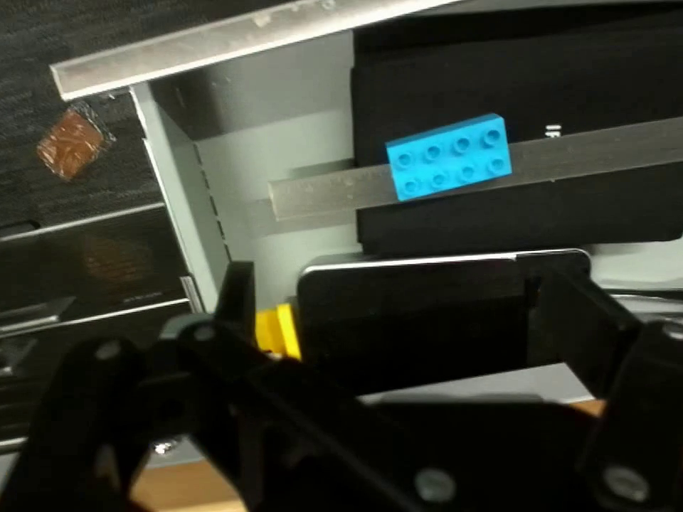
[request] What's the range from the camera to the point at <287, 284>?
[reply] Somewhere near 373 mm.
[request] Where along the depth axis is the point at <649, 470>, counting from the camera?
[reply] It's 72 mm away.
[request] Pick the farther one: the point at <50, 39> or the point at <213, 77>.
[reply] It would be the point at <50, 39>.
